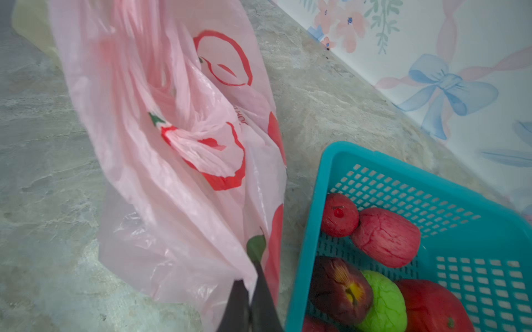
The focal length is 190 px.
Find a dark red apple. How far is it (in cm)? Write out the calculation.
Position in the image: (340, 294)
Edge pixels: (324, 312), (353, 267)
Size in pixels = √((353 - 324)² + (312 - 267)²) = 54 px
Real size ≈ 5.5 cm
Distance from the camera = focal length · real size / size in pixels = 190 · 5.5 / 54 = 19.4 cm
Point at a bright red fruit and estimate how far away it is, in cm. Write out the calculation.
Position in the image: (340, 212)
Edge pixels: (337, 236), (345, 196)
Size in pixels = √((345 - 337)² + (236 - 196)²) = 41 px
Real size ≈ 5.4 cm
Distance from the camera = focal length · real size / size in pixels = 190 · 5.4 / 41 = 25.0 cm
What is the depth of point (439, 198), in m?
0.24
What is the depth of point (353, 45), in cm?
45.7
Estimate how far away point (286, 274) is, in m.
0.26
